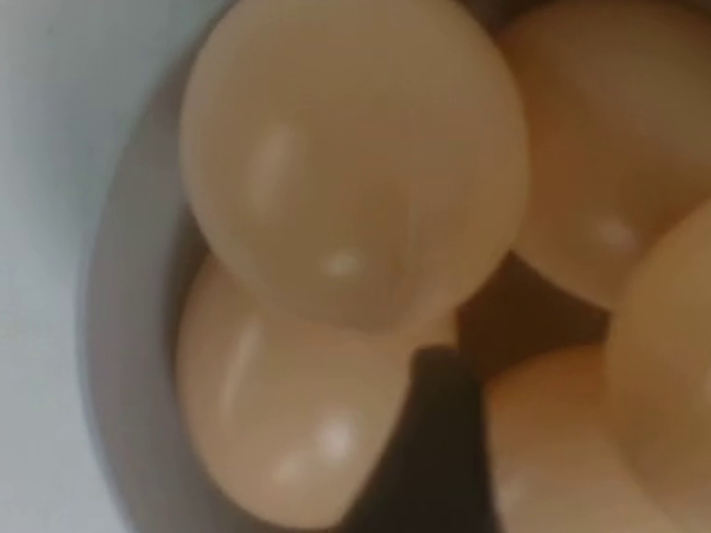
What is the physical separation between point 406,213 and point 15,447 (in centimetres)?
12.6

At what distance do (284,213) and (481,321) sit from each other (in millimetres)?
60

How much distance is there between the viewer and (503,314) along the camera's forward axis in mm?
185

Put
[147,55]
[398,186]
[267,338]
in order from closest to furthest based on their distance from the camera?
1. [398,186]
2. [267,338]
3. [147,55]

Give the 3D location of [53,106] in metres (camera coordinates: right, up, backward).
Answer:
(-0.057, 0.031, -0.214)

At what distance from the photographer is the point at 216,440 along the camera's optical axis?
0.560 feet

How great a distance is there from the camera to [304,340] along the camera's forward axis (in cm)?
16.4

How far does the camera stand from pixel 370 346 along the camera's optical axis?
164mm

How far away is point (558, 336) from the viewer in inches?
7.23

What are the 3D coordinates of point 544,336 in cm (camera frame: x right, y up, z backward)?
(3.1, -1.1, -18.4)

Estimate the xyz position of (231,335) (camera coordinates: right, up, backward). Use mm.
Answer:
(-18, -10, -168)

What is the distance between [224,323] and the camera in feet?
0.554

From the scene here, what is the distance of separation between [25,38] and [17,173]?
1.02 inches

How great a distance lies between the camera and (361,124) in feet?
0.435

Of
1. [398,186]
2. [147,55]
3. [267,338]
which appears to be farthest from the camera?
[147,55]

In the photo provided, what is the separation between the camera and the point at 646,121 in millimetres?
149

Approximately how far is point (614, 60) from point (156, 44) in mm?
92

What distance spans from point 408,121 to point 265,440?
58mm

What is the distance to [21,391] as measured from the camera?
225 millimetres

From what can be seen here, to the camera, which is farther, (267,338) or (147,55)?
(147,55)

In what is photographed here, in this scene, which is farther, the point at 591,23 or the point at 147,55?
the point at 147,55

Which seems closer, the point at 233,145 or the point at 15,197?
the point at 233,145

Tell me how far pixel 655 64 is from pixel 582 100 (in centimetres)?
1.1
